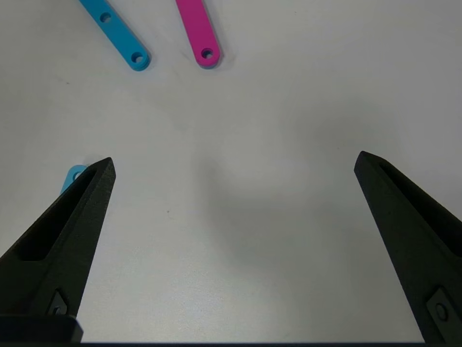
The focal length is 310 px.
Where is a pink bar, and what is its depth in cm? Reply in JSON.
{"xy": [197, 23], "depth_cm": 24.6}
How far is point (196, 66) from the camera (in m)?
0.252
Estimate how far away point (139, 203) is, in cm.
23.6
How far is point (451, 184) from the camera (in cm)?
21.1
